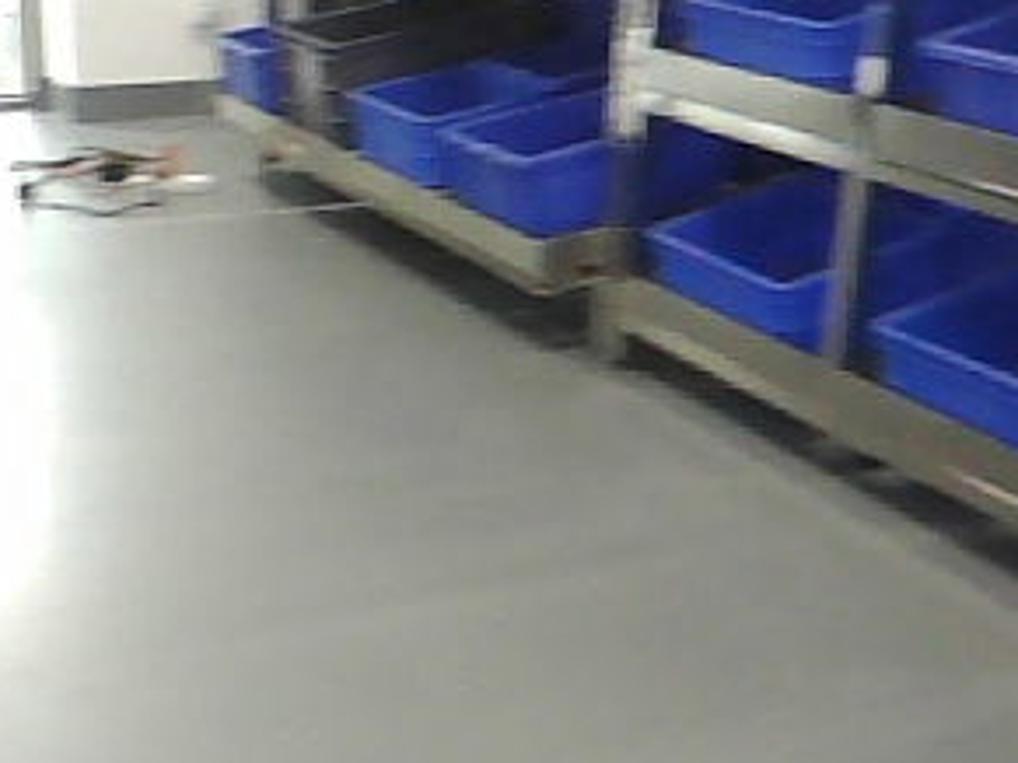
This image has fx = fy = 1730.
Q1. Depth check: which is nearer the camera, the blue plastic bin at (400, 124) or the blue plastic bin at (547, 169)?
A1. The blue plastic bin at (547, 169).

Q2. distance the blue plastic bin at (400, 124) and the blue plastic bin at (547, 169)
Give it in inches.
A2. About 25.0 inches.

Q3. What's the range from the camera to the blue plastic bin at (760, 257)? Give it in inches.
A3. About 125.0 inches.

